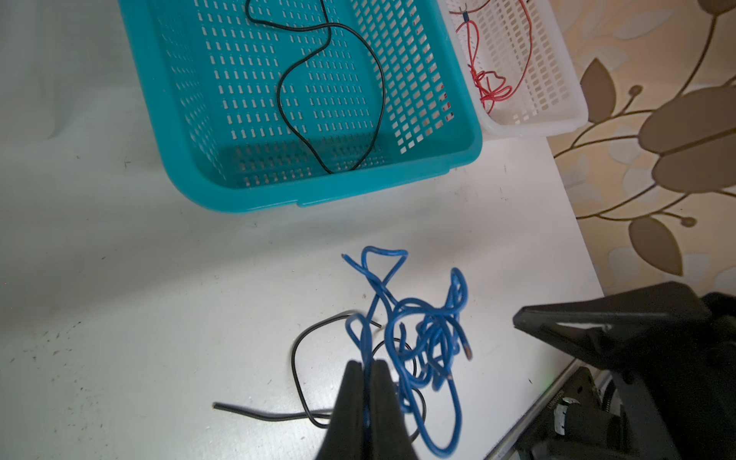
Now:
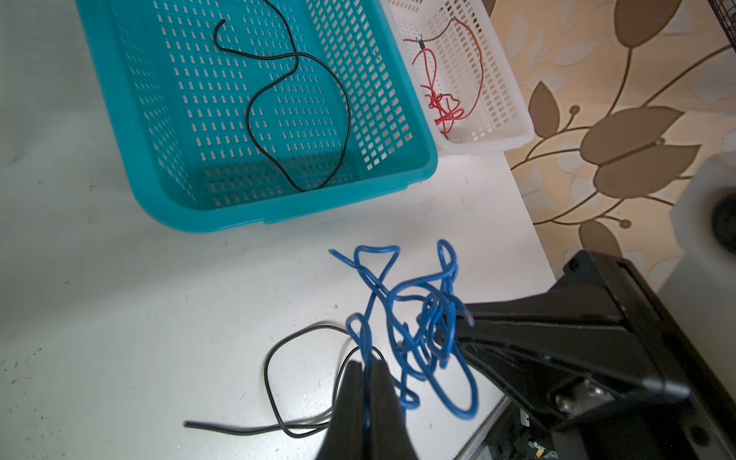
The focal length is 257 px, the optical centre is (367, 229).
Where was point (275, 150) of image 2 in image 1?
[306, 129]
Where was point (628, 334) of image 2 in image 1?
moved
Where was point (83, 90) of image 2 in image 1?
[118, 63]
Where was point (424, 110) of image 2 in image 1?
[469, 87]
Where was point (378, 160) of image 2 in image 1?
[414, 143]
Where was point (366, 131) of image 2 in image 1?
[401, 111]
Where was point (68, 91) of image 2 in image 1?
[104, 64]
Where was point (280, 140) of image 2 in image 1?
[310, 119]
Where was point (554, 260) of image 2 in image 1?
[597, 259]
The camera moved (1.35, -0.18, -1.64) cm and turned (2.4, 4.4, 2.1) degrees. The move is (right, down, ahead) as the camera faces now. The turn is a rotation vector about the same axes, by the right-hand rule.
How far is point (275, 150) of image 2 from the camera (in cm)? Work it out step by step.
Same point in image 1: (306, 129)
Lens distortion: small
With the camera's turn undone = (306, 129) rotated by (-2.4, -4.4, -2.1) degrees = (282, 142)
Disparity in y = 142 - 150 = -8 px, too small to triangulate
Depth: about 29.9 cm
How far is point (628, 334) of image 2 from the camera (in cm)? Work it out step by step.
Same point in image 1: it moved, so can't triangulate
Depth: about 11.5 cm
